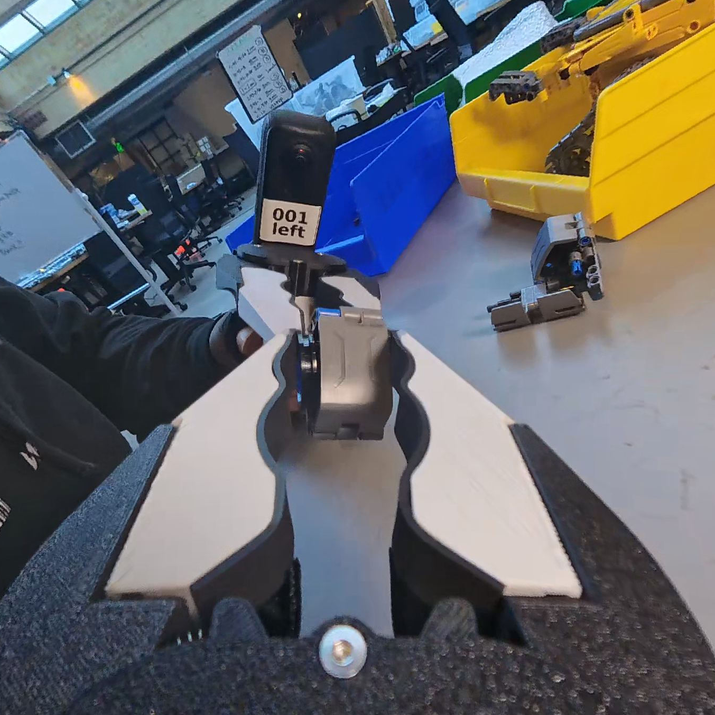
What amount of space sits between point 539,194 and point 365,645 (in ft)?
1.168

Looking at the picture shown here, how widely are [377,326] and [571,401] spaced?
0.134m

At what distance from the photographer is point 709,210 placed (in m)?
0.293

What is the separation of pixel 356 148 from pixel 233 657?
73.1 cm

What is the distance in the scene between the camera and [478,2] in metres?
3.505

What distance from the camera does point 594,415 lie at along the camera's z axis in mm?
211

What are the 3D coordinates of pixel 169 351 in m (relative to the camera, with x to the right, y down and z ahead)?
(-0.156, -0.004, 0.349)

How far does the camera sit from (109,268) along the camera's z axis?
10.509 feet

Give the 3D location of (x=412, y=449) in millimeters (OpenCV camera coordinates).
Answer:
(13, 23, 104)

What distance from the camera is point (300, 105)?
2.615 meters

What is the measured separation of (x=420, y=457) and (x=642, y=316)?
22.0 cm

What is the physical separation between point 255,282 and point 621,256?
249 millimetres

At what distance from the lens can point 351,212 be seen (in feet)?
2.357

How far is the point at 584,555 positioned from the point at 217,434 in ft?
0.233

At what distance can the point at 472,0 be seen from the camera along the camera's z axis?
11.614 ft

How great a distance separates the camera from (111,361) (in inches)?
13.96

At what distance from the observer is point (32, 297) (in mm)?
359

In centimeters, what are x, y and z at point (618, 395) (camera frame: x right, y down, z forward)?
(12.8, 1.9, 21.3)
